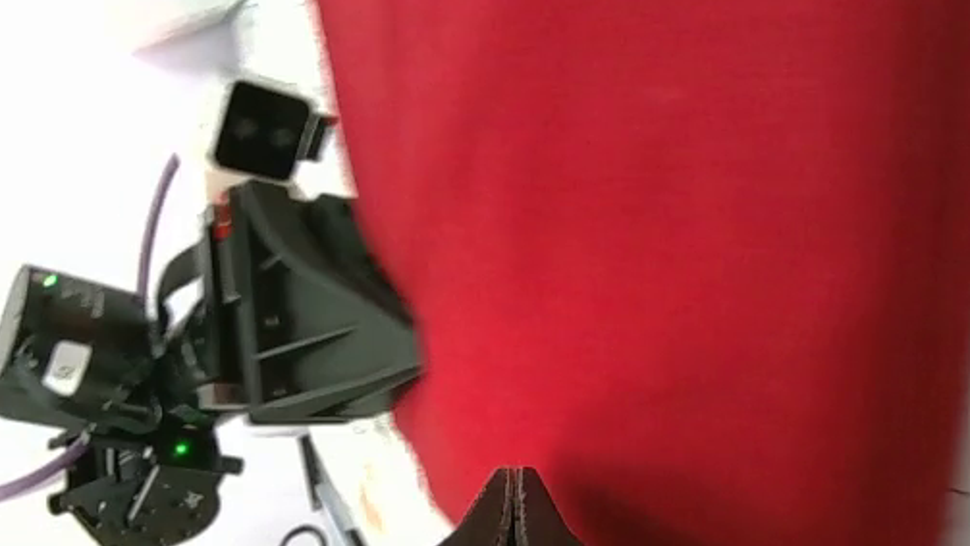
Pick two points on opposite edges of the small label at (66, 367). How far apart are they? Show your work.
True span ≈ 2.3 cm
Endpoints: (58, 392), (75, 345)
Apparent span = √((75 - 58)² + (392 - 345)²) = 50 px
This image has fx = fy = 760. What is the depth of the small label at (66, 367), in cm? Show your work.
Depth = focal length × true span / apparent span = 760 × 2.3 / 50 = 35.0 cm
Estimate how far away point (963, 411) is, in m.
0.096
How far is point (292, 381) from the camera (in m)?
0.298
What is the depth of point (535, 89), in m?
0.146
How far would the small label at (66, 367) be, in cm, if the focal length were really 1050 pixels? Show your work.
Depth = focal length × true span / apparent span = 1050 × 2.3 / 50 = 48.3 cm
